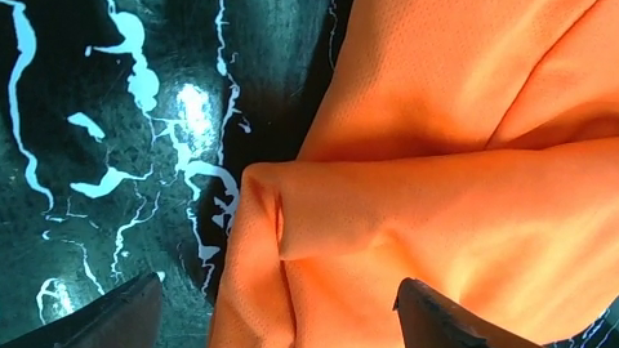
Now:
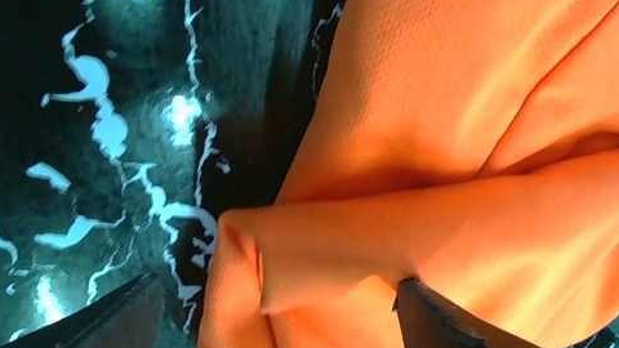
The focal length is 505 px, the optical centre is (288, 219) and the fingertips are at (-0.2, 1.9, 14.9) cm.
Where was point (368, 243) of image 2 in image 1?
[381, 198]
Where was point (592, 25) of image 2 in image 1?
out of view
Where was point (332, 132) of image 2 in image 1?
[349, 91]
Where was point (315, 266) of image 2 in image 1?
[330, 216]
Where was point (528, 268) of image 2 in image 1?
[535, 236]
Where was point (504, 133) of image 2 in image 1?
[512, 104]
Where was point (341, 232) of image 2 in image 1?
[355, 186]
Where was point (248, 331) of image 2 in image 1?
[266, 286]
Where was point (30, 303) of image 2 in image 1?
[61, 251]
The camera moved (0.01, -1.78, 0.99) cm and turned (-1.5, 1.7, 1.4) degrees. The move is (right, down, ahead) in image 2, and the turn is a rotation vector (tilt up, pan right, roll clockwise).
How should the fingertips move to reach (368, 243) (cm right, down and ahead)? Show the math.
Same point in image 1: (381, 198)
Lens distortion: small
Corrected for the turn = (381, 198) rotated by (1.5, -1.7, -1.4) degrees = (365, 183)
Shift in y = 183 - 243 = -60 px
Pixels from centre = 183 - 219 = -36 px
Depth = (focal length * move down - pixels from centre * move ahead) / shift = (505 * (-1.78) - (-36) * 0.99) / (-60) = (-898.9 - (-35.64)) / (-60) = -863.26 / (-60) = 14.4 cm
Right of the camera = (x - centre x) * depth / focal length = (368 - 288) * 14.4 / 505 = 2.3 cm
Down from the camera = (y - centre y) * depth / focal length = (243 - 219) * 14.4 / 505 = 0.7 cm
From the fingertips = (right, down, depth) - fingertips = (2.3, 0.7, 14.4) - (-0.2, 1.9, 14.9) = (2.5, -1.2, -0.5) cm
If I closed now, would that point be between the fingertips? maybe
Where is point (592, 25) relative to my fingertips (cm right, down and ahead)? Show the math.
Same point in image 1: out of view, so can't triangulate
Estimated depth ~ 13.8 cm
Right of the camera = (x - centre x) * depth / focal length = (592 - 288) * 13.8 / 505 = 8.3 cm
Down from the camera = (y - centre y) * depth / focal length = (25 - 219) * 13.8 / 505 = -5.3 cm
From the fingertips = (right, down, depth) - fingertips = (8.3, -5.3, 13.8) - (-0.2, 1.9, 14.9) = (8.5, -7.2, -1.1) cm
If I closed now, would that point be between the fingertips? no
